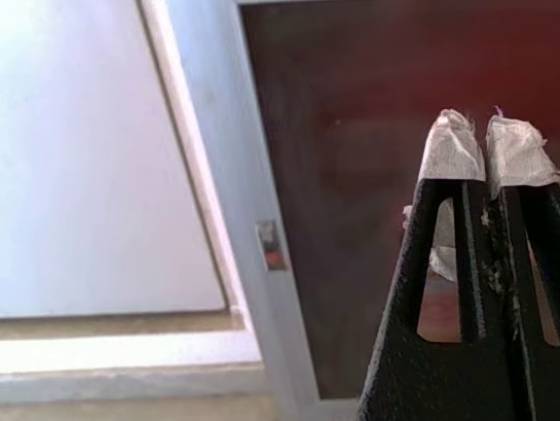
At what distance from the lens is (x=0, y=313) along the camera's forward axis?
139.7 cm

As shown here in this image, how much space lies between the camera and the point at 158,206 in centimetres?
115.7

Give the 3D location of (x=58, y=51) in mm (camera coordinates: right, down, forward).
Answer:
(-300, -222, 990)

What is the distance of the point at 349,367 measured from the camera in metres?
1.034

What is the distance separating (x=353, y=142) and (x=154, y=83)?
369 mm

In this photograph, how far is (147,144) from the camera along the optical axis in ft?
3.521

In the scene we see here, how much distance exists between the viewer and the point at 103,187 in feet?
3.770

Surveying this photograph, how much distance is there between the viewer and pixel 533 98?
0.682 meters

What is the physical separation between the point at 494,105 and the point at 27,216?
2.741ft

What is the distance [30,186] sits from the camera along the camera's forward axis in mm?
1168

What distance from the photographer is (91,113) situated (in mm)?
1051

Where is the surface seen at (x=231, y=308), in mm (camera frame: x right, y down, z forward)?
(-82, 183, 1310)

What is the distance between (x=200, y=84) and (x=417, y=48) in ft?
0.775

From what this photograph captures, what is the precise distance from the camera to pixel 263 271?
0.910m

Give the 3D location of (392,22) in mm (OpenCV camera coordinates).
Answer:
(113, -190, 652)

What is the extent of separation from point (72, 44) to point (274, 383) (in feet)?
1.897

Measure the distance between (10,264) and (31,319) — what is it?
0.489 ft
